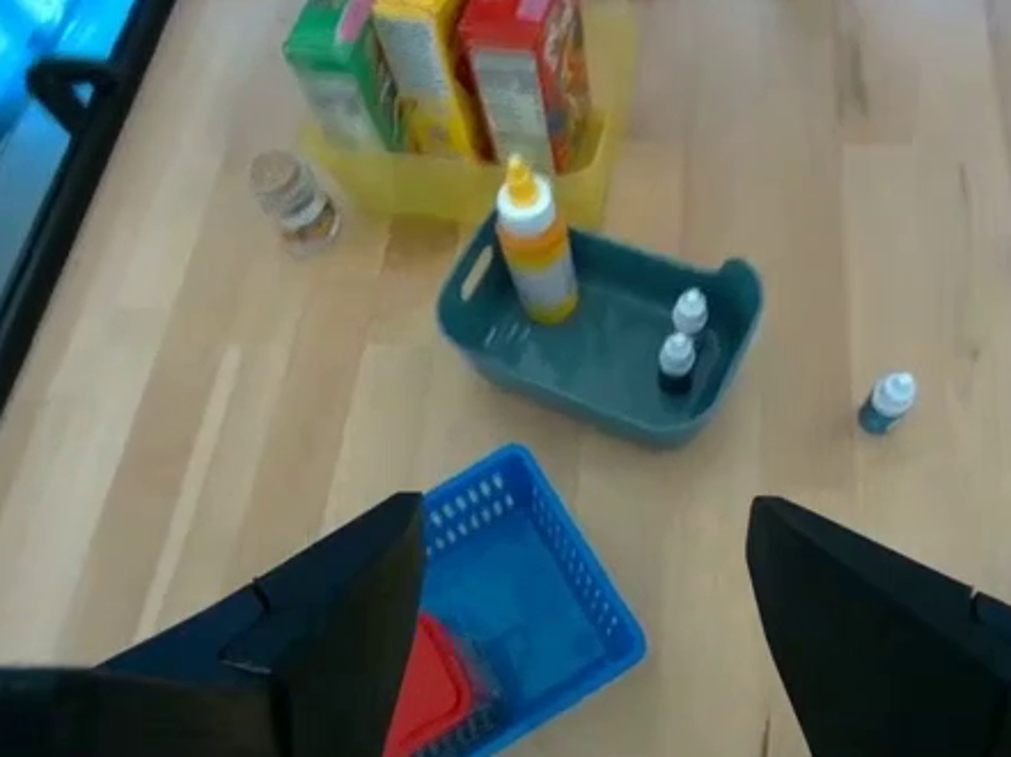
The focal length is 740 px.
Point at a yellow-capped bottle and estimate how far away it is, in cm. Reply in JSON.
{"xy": [537, 244], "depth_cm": 37.3}
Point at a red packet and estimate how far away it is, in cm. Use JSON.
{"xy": [422, 693], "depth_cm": 28.9}
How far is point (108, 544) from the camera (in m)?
0.433
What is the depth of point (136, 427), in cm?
46.2
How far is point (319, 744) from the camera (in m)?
0.067
